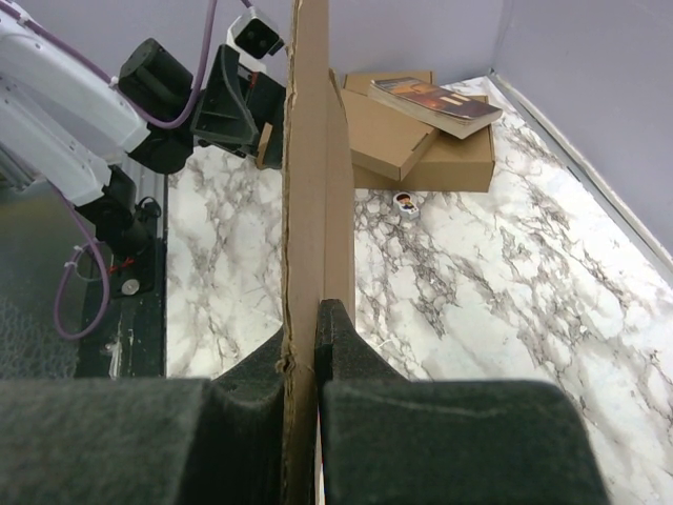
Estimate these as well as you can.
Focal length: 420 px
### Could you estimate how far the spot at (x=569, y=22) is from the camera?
68.3 cm

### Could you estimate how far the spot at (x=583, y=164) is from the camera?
71.4 cm

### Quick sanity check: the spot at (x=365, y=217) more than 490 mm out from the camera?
yes

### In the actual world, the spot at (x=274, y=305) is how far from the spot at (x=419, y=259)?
22.9 cm

